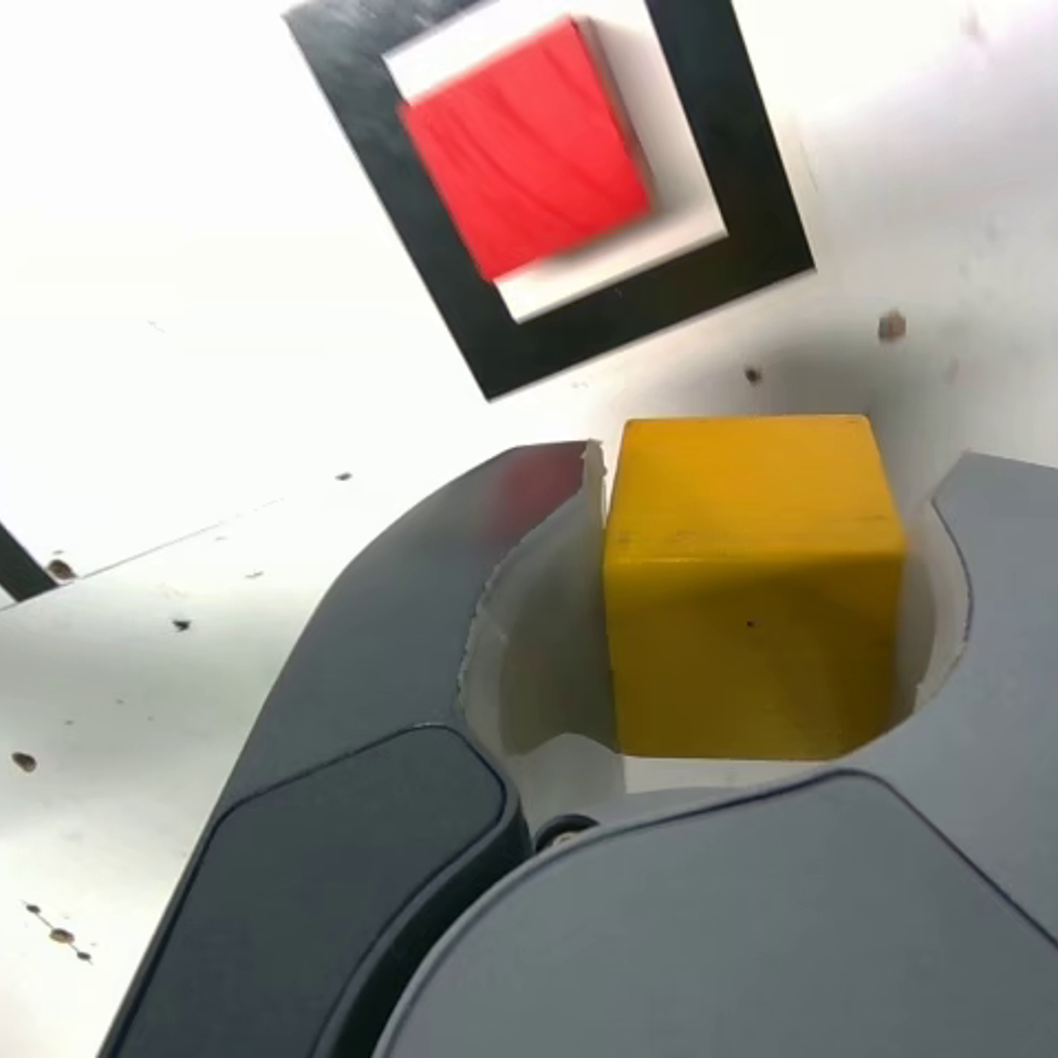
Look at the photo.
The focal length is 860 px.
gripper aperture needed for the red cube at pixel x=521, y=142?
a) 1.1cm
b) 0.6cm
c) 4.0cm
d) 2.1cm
c)
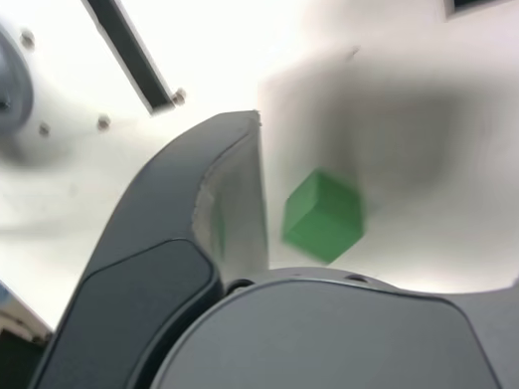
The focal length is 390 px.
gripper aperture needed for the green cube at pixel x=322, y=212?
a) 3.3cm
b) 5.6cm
b)
